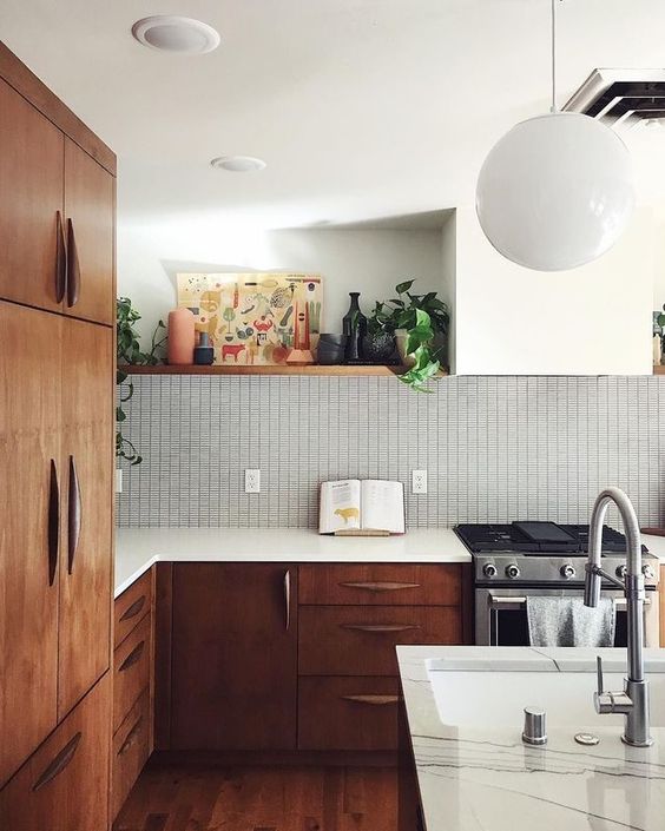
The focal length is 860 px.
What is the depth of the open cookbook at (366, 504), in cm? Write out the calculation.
Endpoints: (318, 507), (404, 506)
True size ≈ 39.1 cm
Size in pixels = √((404 − 318)² + (507 − 506)²) = 86 px
Depth = focal length × true size / size in pixels = 860 × 39.1 / 86 = 391.0 cm
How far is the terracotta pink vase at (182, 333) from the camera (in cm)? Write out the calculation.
Endpoints: (181, 308), (181, 365)
True size ≈ 25.8 cm
Size in pixels = 365 − 308 = 57 px
Depth = focal length × true size / size in pixels = 860 × 25.8 / 57 = 389.3 cm
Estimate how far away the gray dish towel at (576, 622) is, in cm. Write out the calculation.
Endpoints: (527, 621), (615, 622)
True size ≈ 34.1 cm
Size in pixels = √((615 − 527)² + (622 − 621)²) = 88 px
Depth = focal length × true size / size in pixels = 860 × 34.1 / 88 = 333.2 cm
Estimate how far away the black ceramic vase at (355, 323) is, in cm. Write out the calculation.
Endpoints: (354, 291), (354, 363)
True size ≈ 32.4 cm
Size in pixels = 363 − 291 = 72 px
Depth = focal length × true size / size in pixels = 860 × 32.4 / 72 = 387.0 cm
